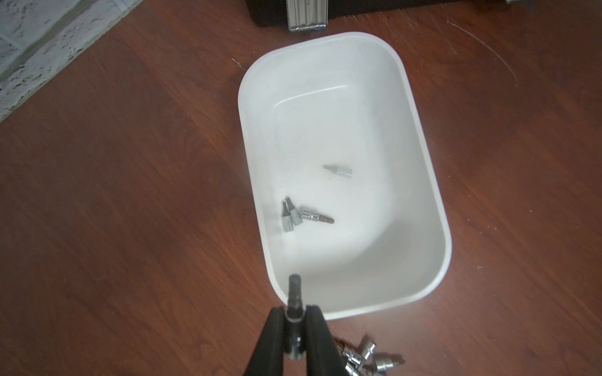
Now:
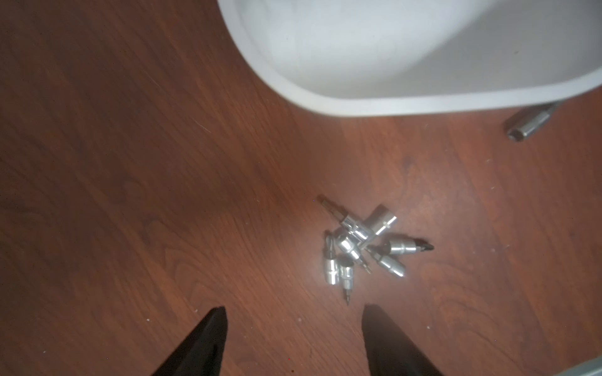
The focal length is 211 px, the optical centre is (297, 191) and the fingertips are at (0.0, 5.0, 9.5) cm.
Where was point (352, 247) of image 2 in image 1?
[353, 370]
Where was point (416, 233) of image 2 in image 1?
[392, 351]
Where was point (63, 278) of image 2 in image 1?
out of view
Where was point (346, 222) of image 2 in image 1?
[345, 352]
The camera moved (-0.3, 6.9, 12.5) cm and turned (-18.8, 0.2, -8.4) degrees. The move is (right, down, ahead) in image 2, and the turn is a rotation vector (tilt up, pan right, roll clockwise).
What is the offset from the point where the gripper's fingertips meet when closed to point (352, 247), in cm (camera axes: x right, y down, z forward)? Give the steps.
Match in image 1: (353, 370)
Lens distortion: small, but non-square pixels can throw off triangulation
Depth by eye ≈ 15.6 cm
Right of the camera ≈ 4.1 cm
Down from the camera ≈ 3.9 cm
From the fingertips = (right, down, depth) - fingertips = (4.1, 3.9, 15.6) - (0.0, 5.0, 9.5) = (4.1, -1.1, 6.1) cm
Between the fingers? no
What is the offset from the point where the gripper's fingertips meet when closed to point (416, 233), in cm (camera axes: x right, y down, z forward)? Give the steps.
Match in image 1: (392, 351)
Lens distortion: small
Corrected for the turn = (392, 351) rotated by (18.8, -0.2, 8.4) degrees = (360, 270)
Parallax in x = 360 - 416 = -56 px
Pixels from centre = 360 - 297 = 63 px
Depth = (focal length · move right - pixels from centre · move ahead) / parallax = (211 · (-0.3) - 63 · 12.5) / (-56) = (-63.3 - 787.5) / (-56) = -850.8 / (-56) = 15.2 cm
Right of the camera ≈ 8.6 cm
Down from the camera ≈ 2.8 cm
From the fingertips = (right, down, depth) - fingertips = (8.6, 2.8, 15.2) - (0.0, 5.0, 9.5) = (8.6, -2.2, 5.7) cm
Between the fingers? no
